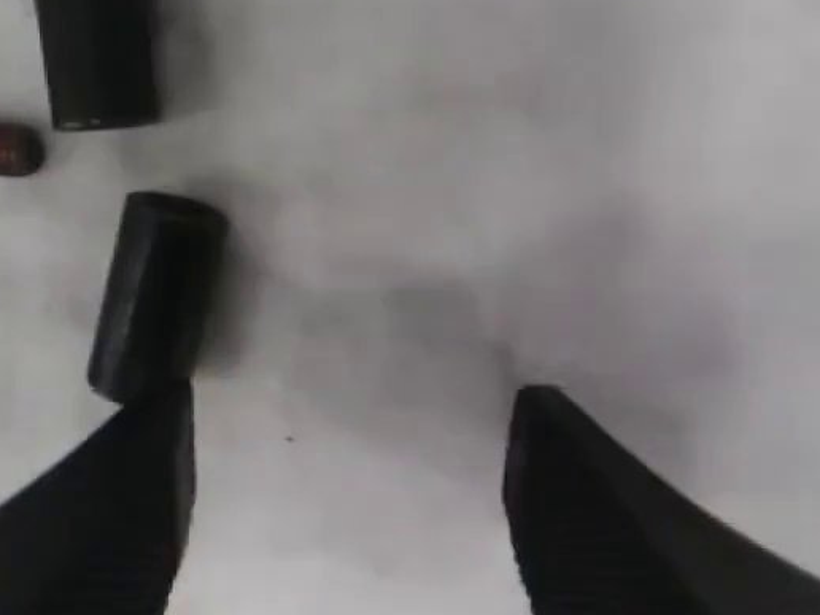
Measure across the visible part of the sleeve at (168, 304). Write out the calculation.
Real size ≈ 1.8 cm
Edge pixels: (106, 290), (211, 314)
Size in the image = √((211 - 106)² + (314 - 290)²) = 108 px
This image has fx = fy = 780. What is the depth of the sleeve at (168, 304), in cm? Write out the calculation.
Distance = focal length · real size / size in the image = 780 · 1.8 / 108 = 13.0 cm
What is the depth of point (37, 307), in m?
0.155
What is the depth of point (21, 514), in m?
0.078
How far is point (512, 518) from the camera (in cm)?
12.6
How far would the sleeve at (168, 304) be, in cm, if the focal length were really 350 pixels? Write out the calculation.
Distance = focal length · real size / size in the image = 350 · 1.8 / 108 = 5.8 cm
